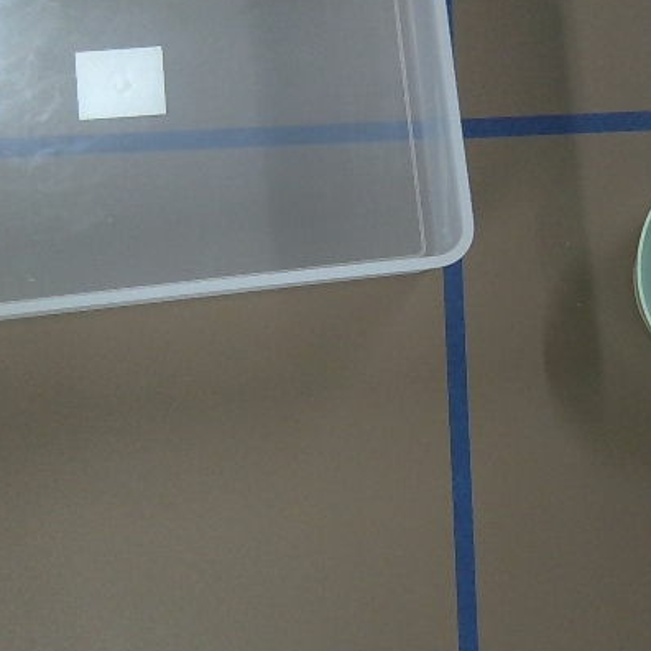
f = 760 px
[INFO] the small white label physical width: 1.7in
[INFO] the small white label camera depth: 15.2in
